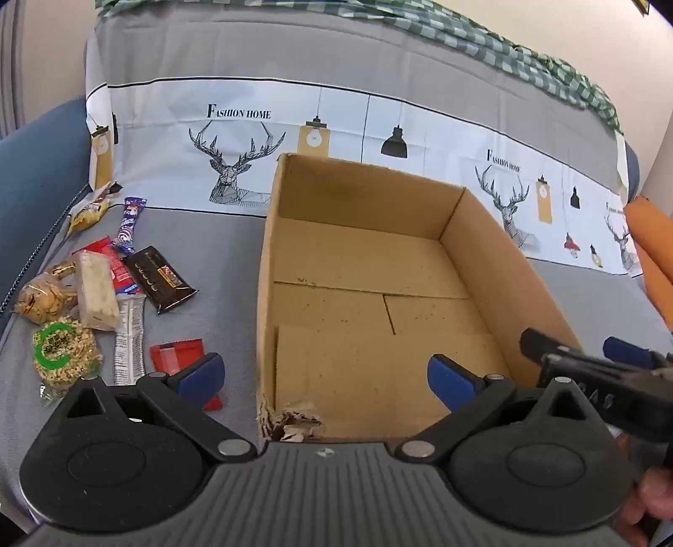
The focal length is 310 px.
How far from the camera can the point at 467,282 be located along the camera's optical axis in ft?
1.401

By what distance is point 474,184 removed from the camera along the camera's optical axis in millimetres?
638

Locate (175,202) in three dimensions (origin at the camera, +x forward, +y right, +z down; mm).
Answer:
(478, -261, -136)

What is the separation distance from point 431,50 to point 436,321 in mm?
591

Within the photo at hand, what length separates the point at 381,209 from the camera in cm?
45.3

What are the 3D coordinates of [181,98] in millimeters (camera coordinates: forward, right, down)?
(486, -285, -358)

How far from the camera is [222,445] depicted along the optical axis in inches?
2.37

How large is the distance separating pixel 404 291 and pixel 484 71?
618 mm

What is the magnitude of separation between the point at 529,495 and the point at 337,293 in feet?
1.082

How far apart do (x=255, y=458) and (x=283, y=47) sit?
0.656m

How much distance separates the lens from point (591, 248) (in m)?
0.699

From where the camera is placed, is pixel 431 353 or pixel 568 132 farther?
pixel 568 132

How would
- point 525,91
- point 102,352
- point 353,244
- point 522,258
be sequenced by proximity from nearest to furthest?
point 102,352 → point 522,258 → point 353,244 → point 525,91

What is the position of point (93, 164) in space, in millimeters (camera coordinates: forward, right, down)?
(399, -404, -202)

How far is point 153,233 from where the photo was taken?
414mm

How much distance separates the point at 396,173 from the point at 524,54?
2.143 ft

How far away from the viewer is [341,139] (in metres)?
0.584

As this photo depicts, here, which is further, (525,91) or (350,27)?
(525,91)

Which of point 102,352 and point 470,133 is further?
point 470,133

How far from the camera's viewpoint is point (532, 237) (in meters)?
0.649

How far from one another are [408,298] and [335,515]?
0.360 meters

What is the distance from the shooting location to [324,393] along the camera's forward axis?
0.269 meters

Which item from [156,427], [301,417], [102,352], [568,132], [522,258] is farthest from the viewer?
[568,132]
